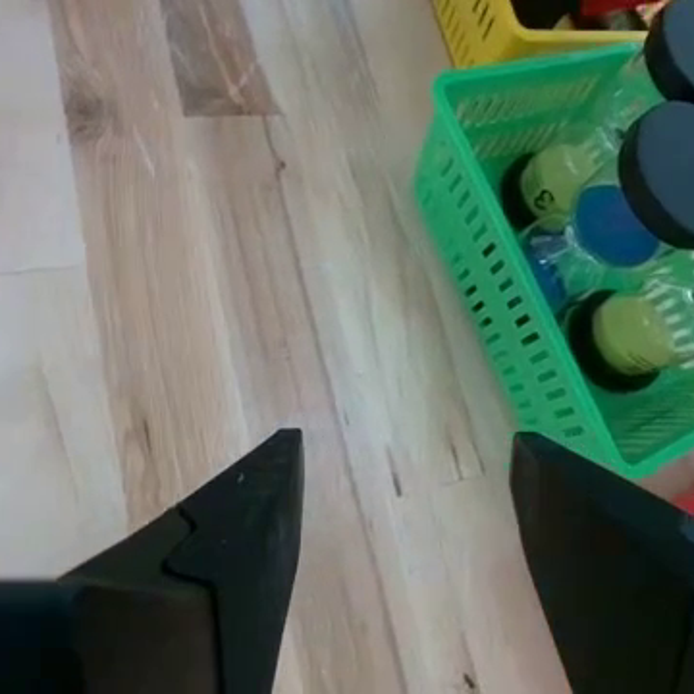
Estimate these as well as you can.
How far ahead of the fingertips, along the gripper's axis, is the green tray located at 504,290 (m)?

About 0.12 m.

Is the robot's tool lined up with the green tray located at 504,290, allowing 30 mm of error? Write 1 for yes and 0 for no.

0

